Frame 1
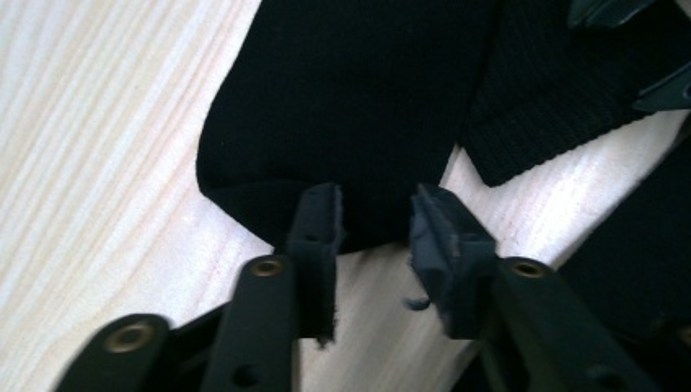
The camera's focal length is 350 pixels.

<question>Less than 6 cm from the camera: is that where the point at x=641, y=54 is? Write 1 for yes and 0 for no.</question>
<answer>0</answer>
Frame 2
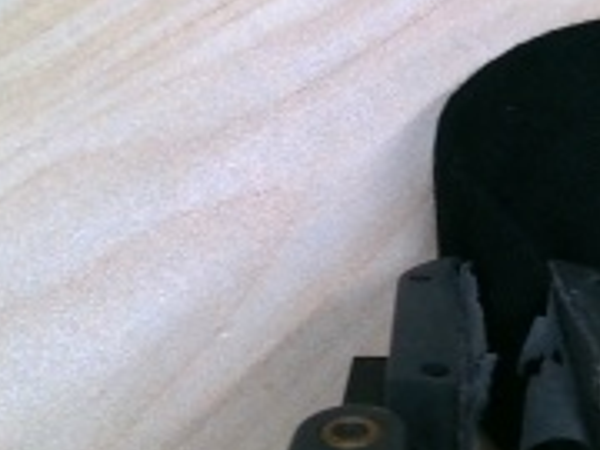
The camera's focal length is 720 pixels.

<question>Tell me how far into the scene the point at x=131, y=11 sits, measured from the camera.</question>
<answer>About 13.3 cm.</answer>
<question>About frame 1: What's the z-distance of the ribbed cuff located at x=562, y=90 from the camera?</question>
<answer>About 11.1 cm.</answer>
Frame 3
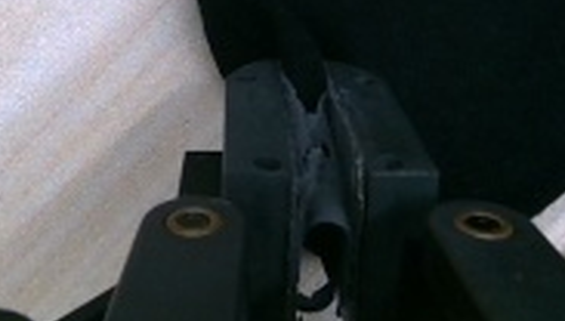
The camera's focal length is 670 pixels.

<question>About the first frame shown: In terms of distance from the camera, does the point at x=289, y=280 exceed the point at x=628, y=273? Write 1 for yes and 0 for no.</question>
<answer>0</answer>
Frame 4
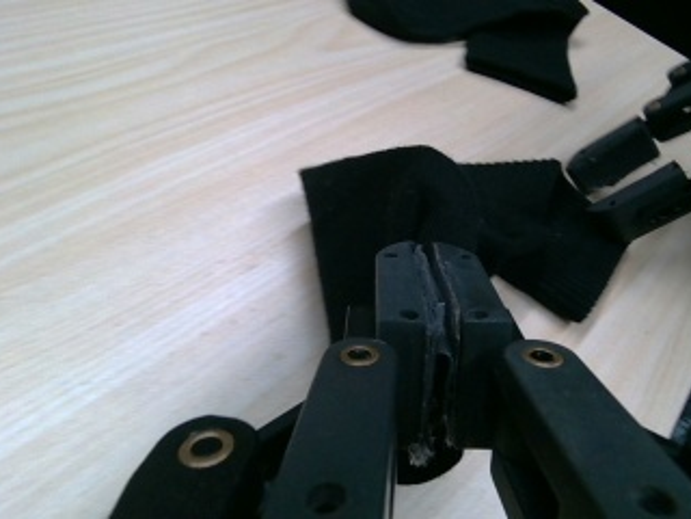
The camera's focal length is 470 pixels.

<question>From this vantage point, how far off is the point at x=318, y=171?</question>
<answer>About 18.3 cm.</answer>
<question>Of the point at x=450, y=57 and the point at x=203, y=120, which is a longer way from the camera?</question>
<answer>The point at x=450, y=57.</answer>
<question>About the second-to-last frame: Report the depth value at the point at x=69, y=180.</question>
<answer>About 10.9 cm.</answer>
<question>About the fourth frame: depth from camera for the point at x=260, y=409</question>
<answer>About 14.0 cm.</answer>
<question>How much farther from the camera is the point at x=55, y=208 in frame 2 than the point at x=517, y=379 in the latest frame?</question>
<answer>5.8 cm.</answer>
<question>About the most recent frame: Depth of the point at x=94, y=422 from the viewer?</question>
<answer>About 13.0 cm.</answer>
